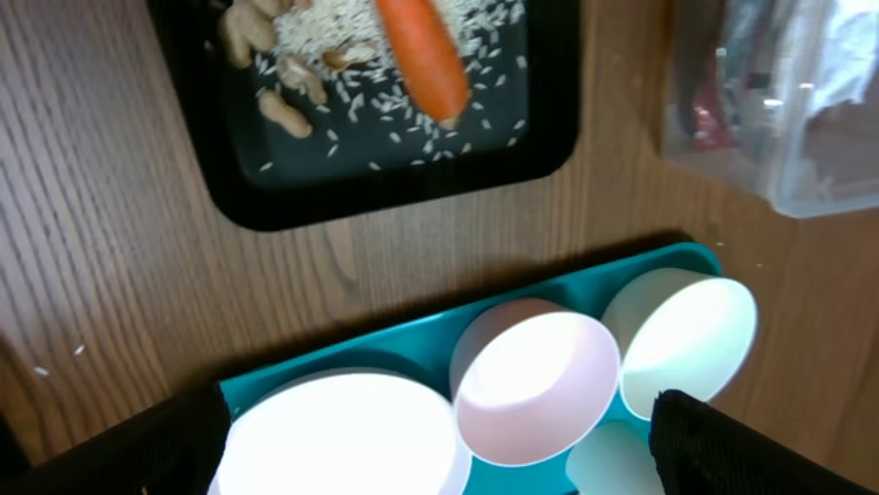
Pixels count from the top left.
[INFO] end effector tip to the white bowl at (679, 316) distance (inches): 12.2
[INFO] the black tray at (312, 190) distance from lens (inches): 9.5
[INFO] the big teal serving tray at (409, 348) forward separation from fingertips along the gripper's pointing direction (inches): 6.7
[INFO] end effector line-up move for the carrot (inches): left: 0.2, up: 2.3
[INFO] the carrot approach-axis distance ahead of gripper (inches): 6.2
[INFO] the black tray at (312, 190) side relative to gripper (left/right): left
[INFO] the big teal serving tray at (409, 348) left-right relation to gripper: left
